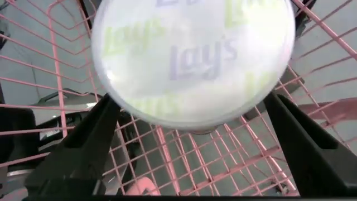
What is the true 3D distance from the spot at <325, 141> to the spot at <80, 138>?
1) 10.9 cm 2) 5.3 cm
1
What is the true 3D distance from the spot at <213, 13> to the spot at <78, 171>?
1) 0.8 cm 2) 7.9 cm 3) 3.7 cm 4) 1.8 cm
2
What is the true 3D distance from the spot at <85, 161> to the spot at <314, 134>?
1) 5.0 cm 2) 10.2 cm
2
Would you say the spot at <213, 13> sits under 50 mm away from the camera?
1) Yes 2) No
2
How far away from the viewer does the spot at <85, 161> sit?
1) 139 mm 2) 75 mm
2
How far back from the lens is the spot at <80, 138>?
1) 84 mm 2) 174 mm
1
